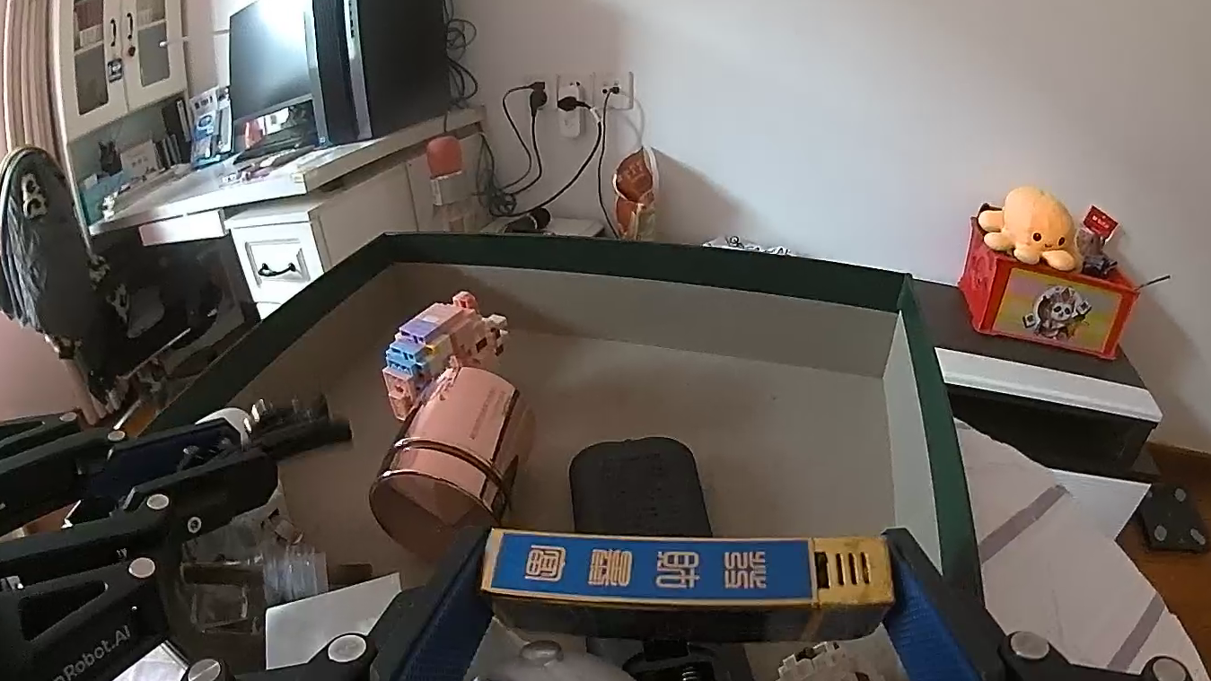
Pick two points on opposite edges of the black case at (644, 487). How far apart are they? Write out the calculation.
Real size ≈ 4.5 cm
Opposite edges: (569, 487), (701, 487)
Size in the image = 701 − 569 = 132 px
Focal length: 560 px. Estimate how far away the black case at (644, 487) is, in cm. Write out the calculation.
Distance = focal length × real size ÷ size in the image = 560 × 4.5 ÷ 132 = 19.1 cm
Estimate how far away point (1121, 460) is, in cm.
78.6
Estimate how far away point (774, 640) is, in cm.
9.7
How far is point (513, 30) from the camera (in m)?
0.97
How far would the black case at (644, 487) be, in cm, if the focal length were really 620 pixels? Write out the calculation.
Distance = focal length × real size ÷ size in the image = 620 × 4.5 ÷ 132 = 21.1 cm
